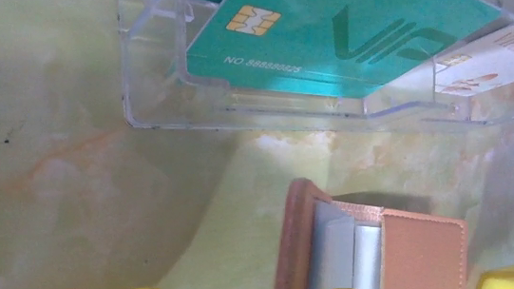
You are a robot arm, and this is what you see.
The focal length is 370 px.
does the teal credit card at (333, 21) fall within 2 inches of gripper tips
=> no
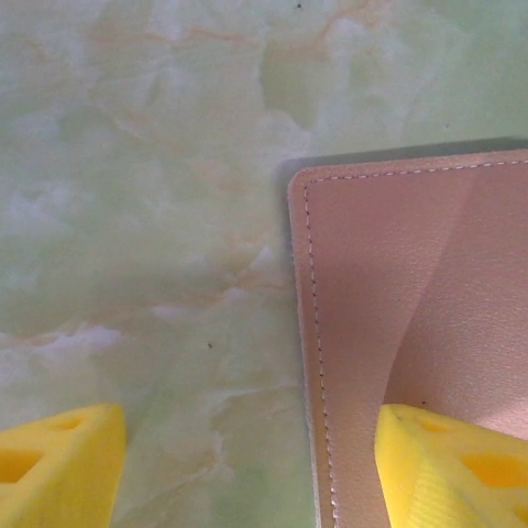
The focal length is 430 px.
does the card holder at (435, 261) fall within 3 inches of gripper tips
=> yes
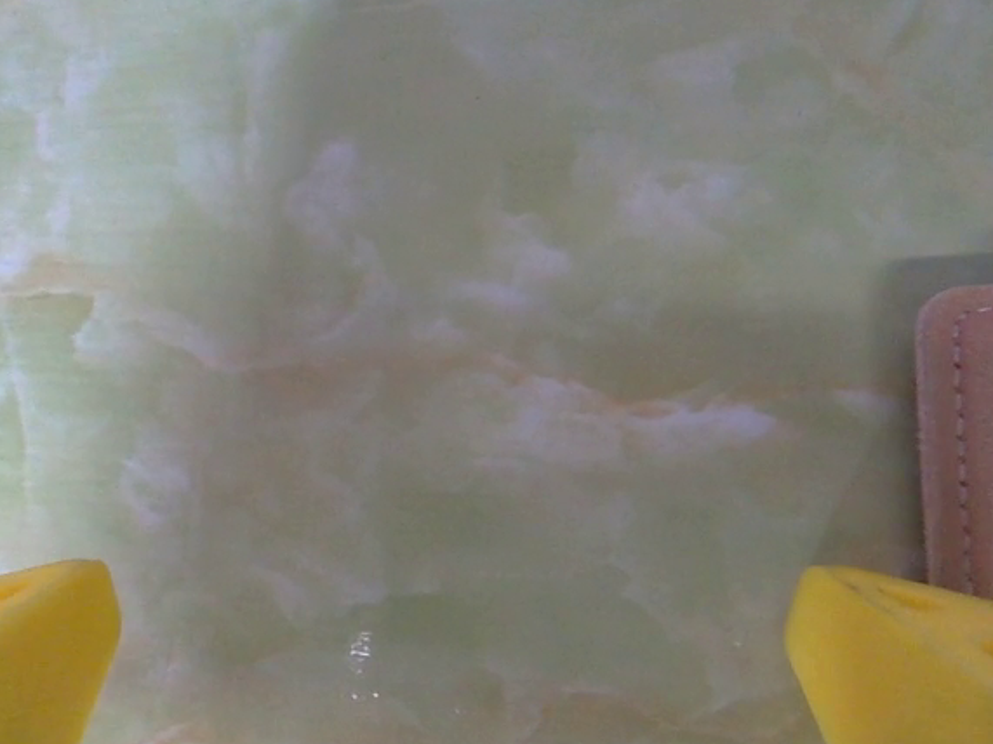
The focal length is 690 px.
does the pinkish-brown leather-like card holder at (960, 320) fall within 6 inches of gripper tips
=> yes
